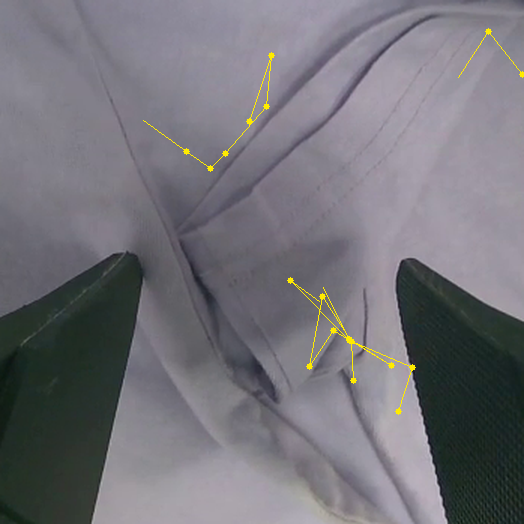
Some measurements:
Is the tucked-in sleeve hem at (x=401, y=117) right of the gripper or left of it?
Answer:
right
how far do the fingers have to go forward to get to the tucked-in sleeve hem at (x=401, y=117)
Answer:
around 4.4 centimeters
